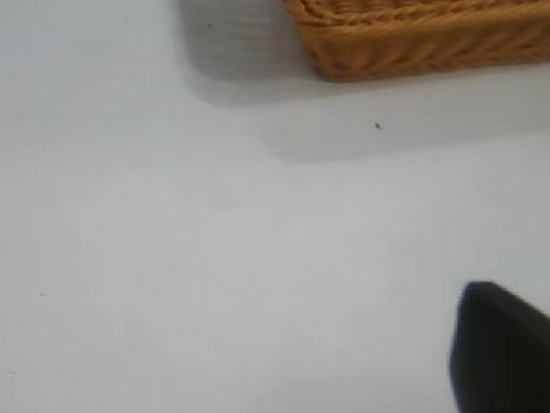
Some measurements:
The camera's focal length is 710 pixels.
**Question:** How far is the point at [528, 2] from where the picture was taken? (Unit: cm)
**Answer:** 38.3 cm

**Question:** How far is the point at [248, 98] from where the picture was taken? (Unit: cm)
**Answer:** 43.9 cm

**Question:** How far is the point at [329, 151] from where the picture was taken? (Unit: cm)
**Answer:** 41.9 cm

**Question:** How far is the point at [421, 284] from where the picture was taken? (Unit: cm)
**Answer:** 37.4 cm

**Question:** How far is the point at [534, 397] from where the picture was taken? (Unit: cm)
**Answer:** 10.2 cm

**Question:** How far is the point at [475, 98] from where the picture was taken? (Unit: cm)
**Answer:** 44.8 cm

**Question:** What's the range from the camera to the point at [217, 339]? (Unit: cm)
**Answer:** 35.1 cm

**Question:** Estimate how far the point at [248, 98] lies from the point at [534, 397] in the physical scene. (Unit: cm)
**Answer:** 35.4 cm

